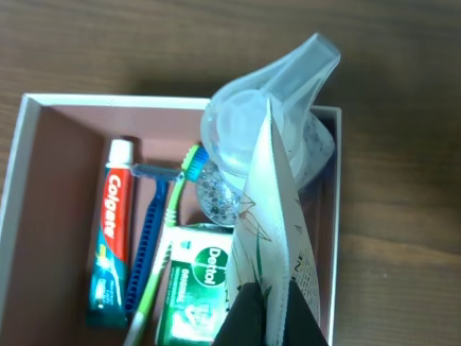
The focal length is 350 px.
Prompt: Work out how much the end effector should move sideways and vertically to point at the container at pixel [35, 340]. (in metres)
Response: 0.156 m to the left, then 0.118 m down.

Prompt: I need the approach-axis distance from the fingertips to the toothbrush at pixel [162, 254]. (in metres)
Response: 0.149 m.

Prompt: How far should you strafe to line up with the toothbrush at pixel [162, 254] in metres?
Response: 0.084 m to the left.

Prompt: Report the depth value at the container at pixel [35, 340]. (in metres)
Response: 0.226 m.

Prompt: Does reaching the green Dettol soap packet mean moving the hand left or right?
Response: Left.

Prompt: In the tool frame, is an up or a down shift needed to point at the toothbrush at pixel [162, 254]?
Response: Down.

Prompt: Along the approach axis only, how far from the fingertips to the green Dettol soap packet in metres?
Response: 0.112 m.

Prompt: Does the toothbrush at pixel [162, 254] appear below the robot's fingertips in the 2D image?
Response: No.

